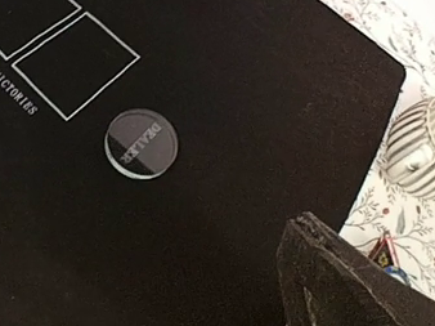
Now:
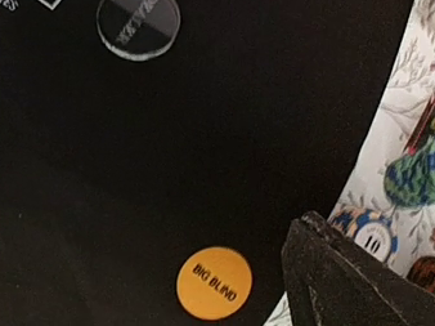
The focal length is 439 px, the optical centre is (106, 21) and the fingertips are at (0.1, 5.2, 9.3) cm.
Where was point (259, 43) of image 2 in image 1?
[240, 178]
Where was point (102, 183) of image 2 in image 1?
[91, 280]
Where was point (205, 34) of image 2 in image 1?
[196, 165]
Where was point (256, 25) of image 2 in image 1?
[240, 162]
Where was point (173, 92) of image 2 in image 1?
[162, 210]
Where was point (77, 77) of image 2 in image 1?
[81, 185]
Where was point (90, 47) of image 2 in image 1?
[96, 160]
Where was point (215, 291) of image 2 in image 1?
out of view
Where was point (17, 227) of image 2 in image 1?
[8, 307]
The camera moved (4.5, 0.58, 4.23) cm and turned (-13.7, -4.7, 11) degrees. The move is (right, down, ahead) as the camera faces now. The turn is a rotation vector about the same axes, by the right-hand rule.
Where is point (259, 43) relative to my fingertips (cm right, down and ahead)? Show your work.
Same point in image 1: (240, 178)
Lens distortion: too large to triangulate
Depth: about 31.0 cm
Right of the camera: about 11.2 cm
Down from the camera: about 1.6 cm
Offset = (right, down, depth) - fingertips = (11.2, 1.6, 31.0) - (0.1, 5.2, 9.3) = (11.1, -3.6, 21.7) cm
Between the fingers? no
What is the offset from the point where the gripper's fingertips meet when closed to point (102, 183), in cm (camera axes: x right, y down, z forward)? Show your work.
Same point in image 1: (91, 280)
Lens distortion: too large to triangulate
Depth: about 26.8 cm
Right of the camera: about -0.3 cm
Down from the camera: about 10.3 cm
Offset = (right, down, depth) - fingertips = (-0.3, 10.3, 26.8) - (0.1, 5.2, 9.3) = (-0.4, 5.1, 17.5) cm
Between the fingers? no
